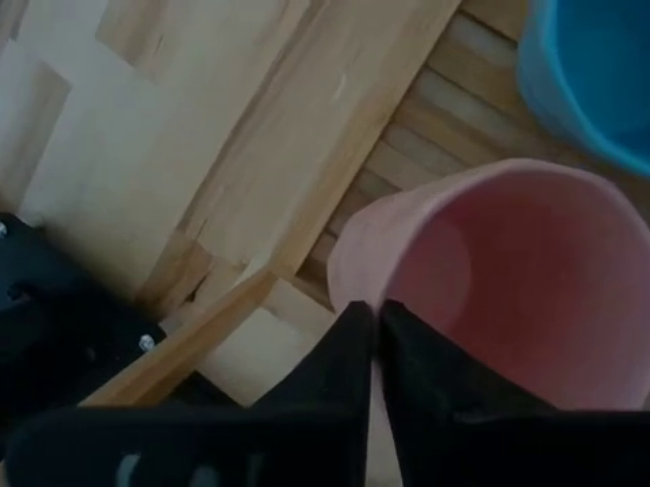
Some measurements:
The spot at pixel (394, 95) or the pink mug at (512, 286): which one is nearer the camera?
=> The pink mug at (512, 286).
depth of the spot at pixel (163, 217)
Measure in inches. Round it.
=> About 10 in.
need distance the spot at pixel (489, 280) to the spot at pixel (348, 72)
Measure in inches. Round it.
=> About 5 in.
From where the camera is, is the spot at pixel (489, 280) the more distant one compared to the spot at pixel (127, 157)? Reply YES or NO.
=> NO.
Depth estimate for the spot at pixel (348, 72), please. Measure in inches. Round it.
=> About 8 in.
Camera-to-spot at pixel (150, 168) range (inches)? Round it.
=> About 10 in.
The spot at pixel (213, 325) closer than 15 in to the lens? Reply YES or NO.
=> YES.
